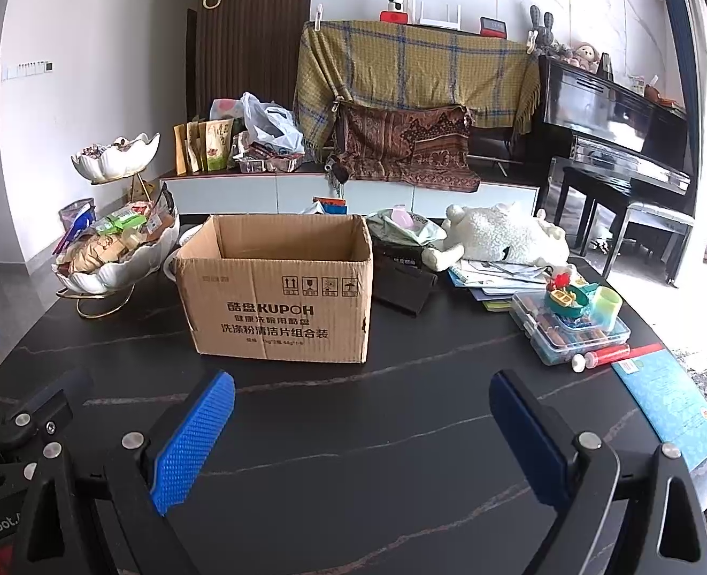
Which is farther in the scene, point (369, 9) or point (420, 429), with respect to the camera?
point (369, 9)

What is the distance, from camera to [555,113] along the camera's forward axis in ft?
4.40

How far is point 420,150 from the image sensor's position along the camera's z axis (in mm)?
1577

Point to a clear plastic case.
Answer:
[569,333]

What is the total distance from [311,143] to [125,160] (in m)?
1.23

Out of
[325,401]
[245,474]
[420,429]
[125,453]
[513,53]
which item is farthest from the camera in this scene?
[513,53]

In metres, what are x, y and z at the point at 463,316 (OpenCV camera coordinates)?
(0.182, 0.048, 0.521)

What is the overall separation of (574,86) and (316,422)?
1.98 metres

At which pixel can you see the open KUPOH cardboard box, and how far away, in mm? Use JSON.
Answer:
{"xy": [275, 301], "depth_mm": 369}

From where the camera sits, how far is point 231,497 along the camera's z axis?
0.26 m

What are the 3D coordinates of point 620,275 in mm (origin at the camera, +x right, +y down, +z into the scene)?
(1566, -50, 1465)

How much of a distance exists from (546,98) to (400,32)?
828 mm

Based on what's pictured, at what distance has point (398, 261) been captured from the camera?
622mm

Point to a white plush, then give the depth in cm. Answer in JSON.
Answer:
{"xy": [505, 237], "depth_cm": 56.9}

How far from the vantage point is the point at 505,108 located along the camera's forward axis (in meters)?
1.41

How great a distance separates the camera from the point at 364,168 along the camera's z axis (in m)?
1.49

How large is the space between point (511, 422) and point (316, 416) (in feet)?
0.99

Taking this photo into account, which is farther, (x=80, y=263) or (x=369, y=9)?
(x=369, y=9)

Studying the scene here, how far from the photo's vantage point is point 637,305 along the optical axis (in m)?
1.23

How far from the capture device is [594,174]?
1.53 m
